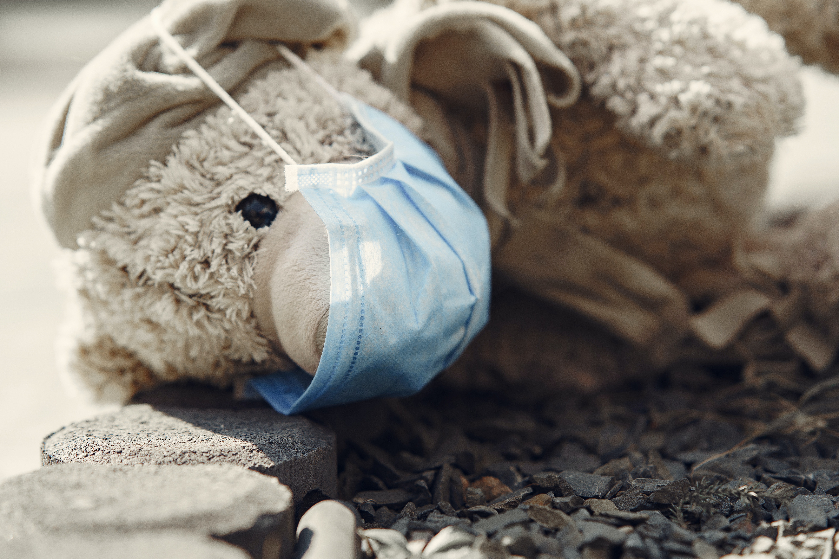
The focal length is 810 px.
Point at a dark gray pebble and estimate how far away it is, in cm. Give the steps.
Pixel: (588, 484)
Edge pixels: (560, 475), (611, 488)
Size in pixels = sqrt((611 - 560)^2 + (488 - 475)^2) = 53 px
True size ≈ 2.4 cm
Distance from the camera = focal length * true size / size in pixels = 810 * 2.4 / 53 = 36.7 cm
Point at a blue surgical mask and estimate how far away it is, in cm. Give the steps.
Pixel: (384, 262)
Edge pixels: (361, 101), (401, 393)
Size in pixels = sqrt((401 - 361)^2 + (393 - 101)^2) = 295 px
True size ≈ 13.6 cm
Distance from the camera = focal length * true size / size in pixels = 810 * 13.6 / 295 = 37.3 cm
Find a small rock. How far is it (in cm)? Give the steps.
Pixel: (724, 469)
Edge pixels: (694, 471), (753, 468)
Size in pixels = sqrt((753 - 694)^2 + (471 - 468)^2) = 59 px
True size ≈ 3.0 cm
Distance from the camera = focal length * true size / size in pixels = 810 * 3.0 / 59 = 41.2 cm
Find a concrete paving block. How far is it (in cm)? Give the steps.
Pixel: (205, 442)
Edge pixels: (47, 437), (334, 452)
Size in pixels = sqrt((334 - 47)^2 + (452 - 437)^2) = 287 px
True size ≈ 13.3 cm
Distance from the camera = focal length * true size / size in pixels = 810 * 13.3 / 287 = 37.5 cm
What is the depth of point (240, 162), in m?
0.388
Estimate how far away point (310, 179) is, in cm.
36.8
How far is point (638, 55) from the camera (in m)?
0.446
